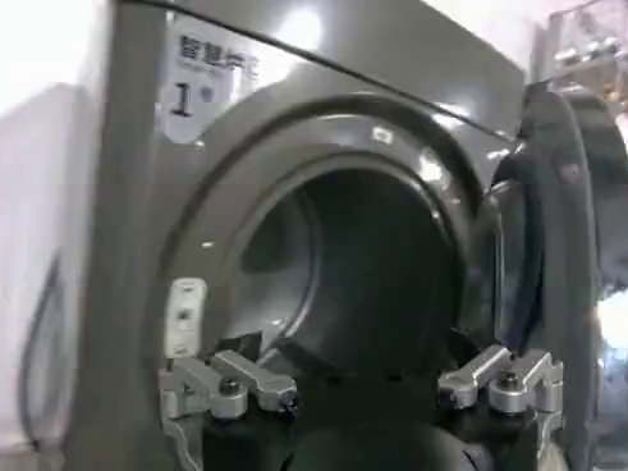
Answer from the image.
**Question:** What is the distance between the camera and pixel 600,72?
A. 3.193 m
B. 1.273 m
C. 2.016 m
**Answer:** C

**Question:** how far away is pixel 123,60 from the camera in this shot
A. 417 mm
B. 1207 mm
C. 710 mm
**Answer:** A

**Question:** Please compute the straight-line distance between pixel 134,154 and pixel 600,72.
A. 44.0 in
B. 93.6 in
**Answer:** B

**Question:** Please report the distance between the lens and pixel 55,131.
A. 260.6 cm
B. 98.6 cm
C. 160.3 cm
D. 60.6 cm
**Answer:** B

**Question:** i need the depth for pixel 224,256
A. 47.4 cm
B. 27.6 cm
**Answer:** A

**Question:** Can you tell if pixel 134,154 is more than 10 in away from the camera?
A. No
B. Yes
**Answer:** B

